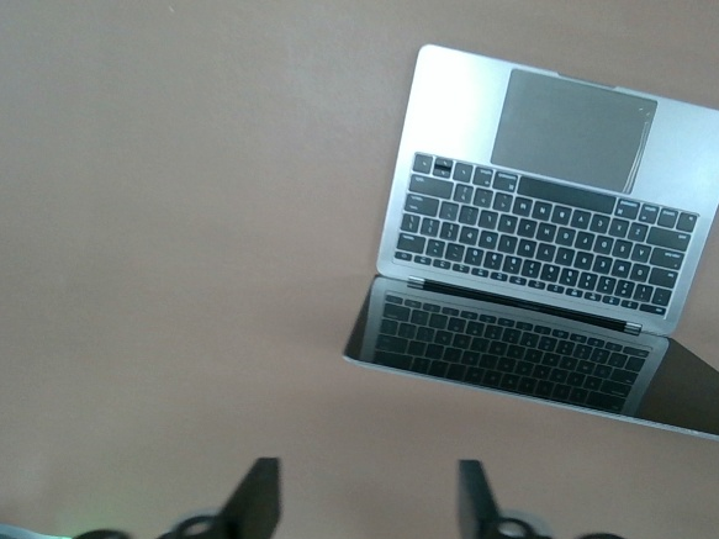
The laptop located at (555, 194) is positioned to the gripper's right.
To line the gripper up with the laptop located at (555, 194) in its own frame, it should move 156 mm to the right and 137 mm up.
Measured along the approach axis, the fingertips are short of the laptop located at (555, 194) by 293 mm.
